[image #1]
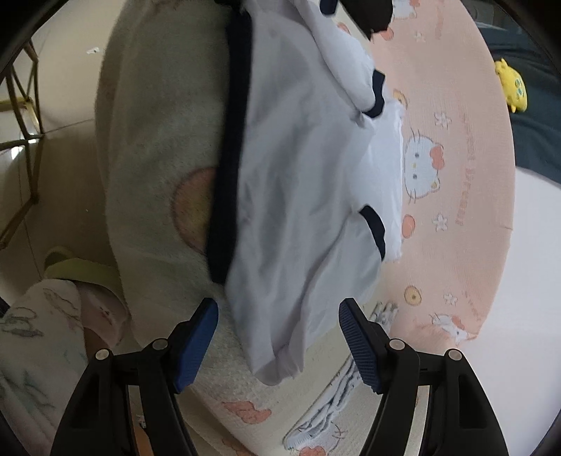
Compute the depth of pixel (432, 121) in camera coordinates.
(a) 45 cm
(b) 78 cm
a
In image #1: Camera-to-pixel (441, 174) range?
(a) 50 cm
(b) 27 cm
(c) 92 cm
a
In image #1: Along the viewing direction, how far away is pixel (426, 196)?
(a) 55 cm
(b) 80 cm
a
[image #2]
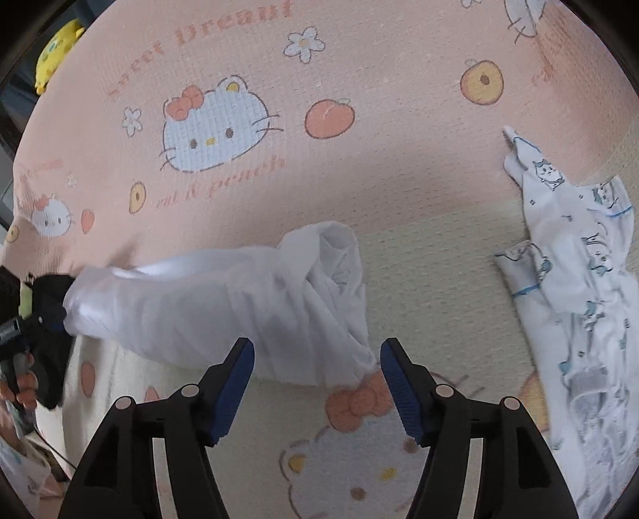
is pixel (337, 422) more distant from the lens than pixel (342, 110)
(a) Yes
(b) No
b
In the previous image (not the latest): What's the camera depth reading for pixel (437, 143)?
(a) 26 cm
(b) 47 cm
b
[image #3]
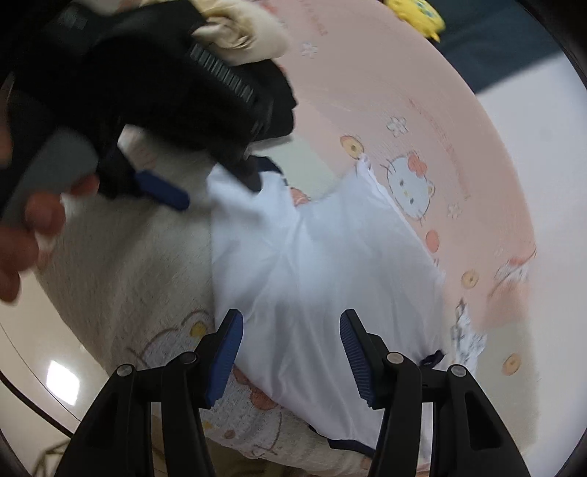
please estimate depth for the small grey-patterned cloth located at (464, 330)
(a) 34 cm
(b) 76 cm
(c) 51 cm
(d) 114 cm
c
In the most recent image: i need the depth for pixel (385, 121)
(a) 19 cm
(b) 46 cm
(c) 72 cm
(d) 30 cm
b
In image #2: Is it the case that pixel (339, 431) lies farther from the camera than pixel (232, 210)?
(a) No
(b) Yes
a
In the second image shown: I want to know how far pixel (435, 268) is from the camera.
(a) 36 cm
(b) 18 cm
b
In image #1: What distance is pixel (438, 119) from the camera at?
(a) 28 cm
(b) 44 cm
b
